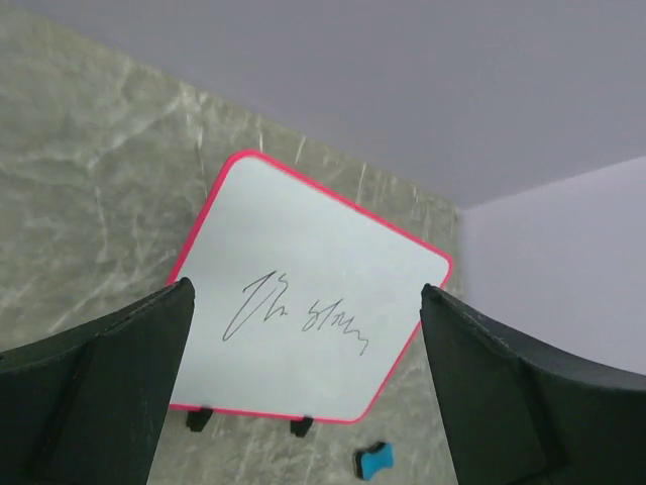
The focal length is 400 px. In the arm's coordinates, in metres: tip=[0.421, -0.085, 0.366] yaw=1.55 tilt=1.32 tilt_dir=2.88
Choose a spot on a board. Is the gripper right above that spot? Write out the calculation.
Board: pixel (308, 283)
Spot straight below the gripper: (80, 348)
Gap right in the image ≈ 0.181 m
Gap up in the image ≈ 0.076 m
Image right, in the arm's axes = (cos(yaw), sin(yaw)) = (cos(1.55), sin(1.55)) = (0.021, 1.000)
Image up, in the arm's axes = (-sin(yaw), cos(yaw)) = (-1.000, 0.021)
Move = gap right × image right + gap up × image up = 0.181 × (0.021, 1.000) + 0.076 × (-1.000, 0.021) = (-0.072, 0.183) m
Target = tip + move = (0.421, -0.085) + (-0.072, 0.183) = (0.349, 0.098) m
Length of the move = √((-0.072)² + 0.183²) = 0.197 m
Lined up (within 0.02 m)? 0.197 ≥ 0.02, so no
